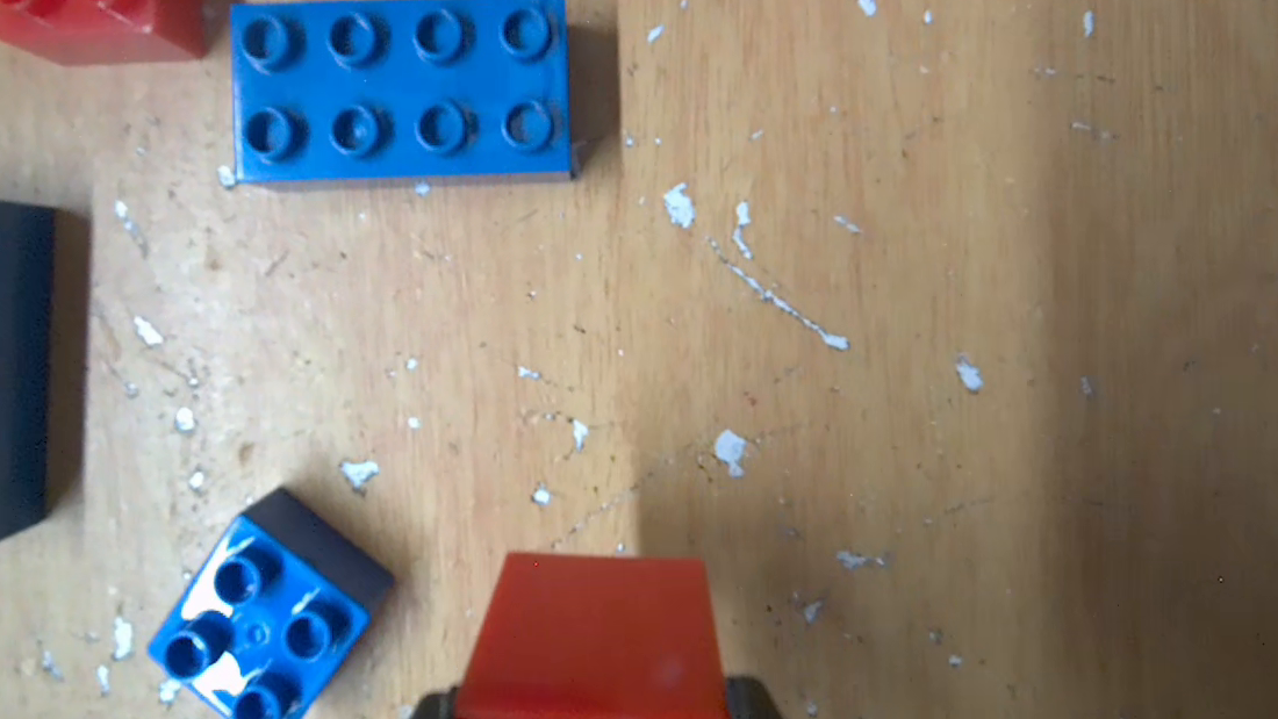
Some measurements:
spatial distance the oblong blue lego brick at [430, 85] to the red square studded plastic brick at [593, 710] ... 10 cm
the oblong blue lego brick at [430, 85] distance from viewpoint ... 14 cm
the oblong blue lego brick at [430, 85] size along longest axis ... 6 cm
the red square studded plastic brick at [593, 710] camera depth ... 9 cm
